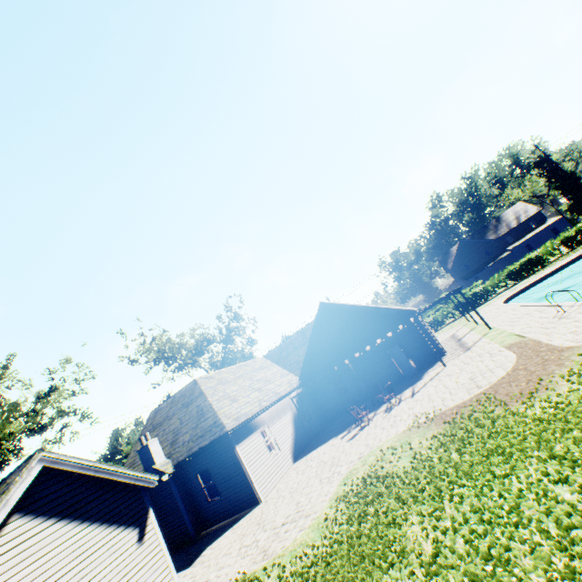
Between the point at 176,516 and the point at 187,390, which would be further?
the point at 187,390

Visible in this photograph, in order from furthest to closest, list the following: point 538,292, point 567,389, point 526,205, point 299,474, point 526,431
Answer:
1. point 526,205
2. point 538,292
3. point 299,474
4. point 567,389
5. point 526,431

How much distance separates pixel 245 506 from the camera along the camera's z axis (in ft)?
45.0

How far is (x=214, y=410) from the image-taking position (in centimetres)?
1631

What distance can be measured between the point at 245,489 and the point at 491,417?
11.2 metres

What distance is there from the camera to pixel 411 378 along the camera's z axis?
62.2 ft

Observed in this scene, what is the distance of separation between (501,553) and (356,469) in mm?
6697

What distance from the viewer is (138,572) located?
8.49 metres

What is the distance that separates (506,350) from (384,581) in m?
11.3

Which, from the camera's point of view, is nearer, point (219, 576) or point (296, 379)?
point (219, 576)

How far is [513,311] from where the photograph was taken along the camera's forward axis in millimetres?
19594

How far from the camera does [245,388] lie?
2016 centimetres

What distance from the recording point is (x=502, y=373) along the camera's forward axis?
34.8ft

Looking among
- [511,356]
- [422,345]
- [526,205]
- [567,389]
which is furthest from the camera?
[526,205]

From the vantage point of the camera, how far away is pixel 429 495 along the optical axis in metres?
6.48

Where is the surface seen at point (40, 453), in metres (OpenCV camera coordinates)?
(-6.82, 4.42, 7.92)

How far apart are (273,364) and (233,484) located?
14.0 m

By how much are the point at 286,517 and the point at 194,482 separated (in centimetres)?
726

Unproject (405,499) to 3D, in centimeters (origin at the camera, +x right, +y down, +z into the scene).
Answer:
(266, 487, 679)

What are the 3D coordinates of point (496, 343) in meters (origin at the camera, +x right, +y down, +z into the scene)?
(10.45, 2.65, 14.77)

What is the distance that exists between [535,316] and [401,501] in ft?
44.2

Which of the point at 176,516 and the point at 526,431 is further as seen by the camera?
the point at 176,516

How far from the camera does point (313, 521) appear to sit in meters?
8.64
